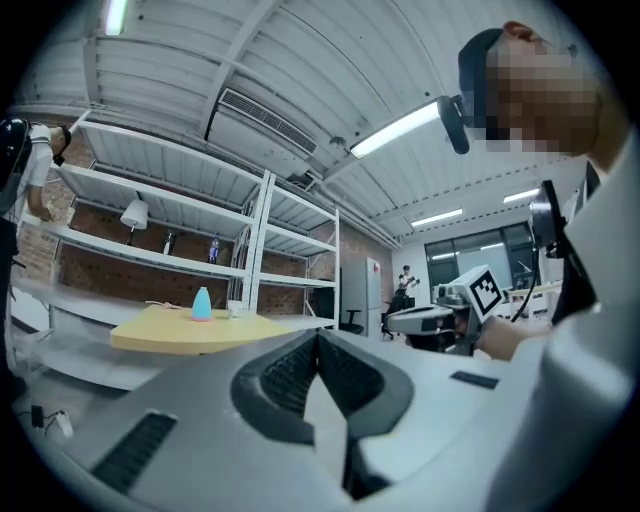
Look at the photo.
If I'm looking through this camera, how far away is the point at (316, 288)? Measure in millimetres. Around 2189 millimetres
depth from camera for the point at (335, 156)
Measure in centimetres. Around 207.9 centimetres
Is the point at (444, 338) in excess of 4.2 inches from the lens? Yes
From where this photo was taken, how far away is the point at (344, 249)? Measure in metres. Around 3.098 metres
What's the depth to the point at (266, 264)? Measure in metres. Around 1.864 metres
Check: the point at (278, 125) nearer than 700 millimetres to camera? No
